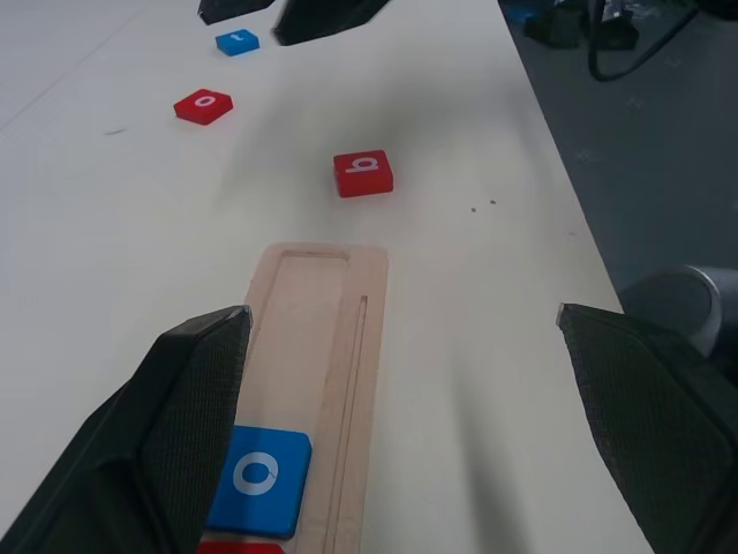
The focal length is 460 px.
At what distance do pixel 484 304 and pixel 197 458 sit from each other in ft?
0.493

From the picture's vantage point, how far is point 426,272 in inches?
8.33

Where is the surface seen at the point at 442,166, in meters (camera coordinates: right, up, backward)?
(0.044, 0.069, -0.275)

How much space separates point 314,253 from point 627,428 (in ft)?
0.544

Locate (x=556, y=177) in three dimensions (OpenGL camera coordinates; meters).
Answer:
(0.112, 0.062, -0.271)

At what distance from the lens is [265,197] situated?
0.254 meters

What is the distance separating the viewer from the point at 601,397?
0.086m

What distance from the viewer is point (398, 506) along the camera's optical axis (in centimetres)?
14.5

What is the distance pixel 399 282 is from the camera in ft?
0.684

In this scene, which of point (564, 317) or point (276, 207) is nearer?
point (564, 317)

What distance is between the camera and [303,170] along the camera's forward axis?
27.3cm

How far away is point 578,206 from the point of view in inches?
9.94

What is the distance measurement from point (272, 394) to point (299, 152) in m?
0.171

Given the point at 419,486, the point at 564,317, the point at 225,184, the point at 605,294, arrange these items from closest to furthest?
1. the point at 564,317
2. the point at 419,486
3. the point at 605,294
4. the point at 225,184

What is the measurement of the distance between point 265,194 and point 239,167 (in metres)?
0.036

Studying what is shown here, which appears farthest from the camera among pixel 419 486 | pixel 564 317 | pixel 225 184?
pixel 225 184

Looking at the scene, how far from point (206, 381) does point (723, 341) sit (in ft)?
1.171

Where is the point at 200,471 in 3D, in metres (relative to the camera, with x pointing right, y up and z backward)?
(-0.027, -0.031, -0.072)

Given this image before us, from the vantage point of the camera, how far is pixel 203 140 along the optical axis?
0.994 ft

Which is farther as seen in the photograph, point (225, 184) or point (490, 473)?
point (225, 184)

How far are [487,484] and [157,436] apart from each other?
0.392ft

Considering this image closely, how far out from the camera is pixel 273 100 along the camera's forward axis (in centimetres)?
33.9

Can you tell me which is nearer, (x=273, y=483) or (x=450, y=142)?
(x=273, y=483)
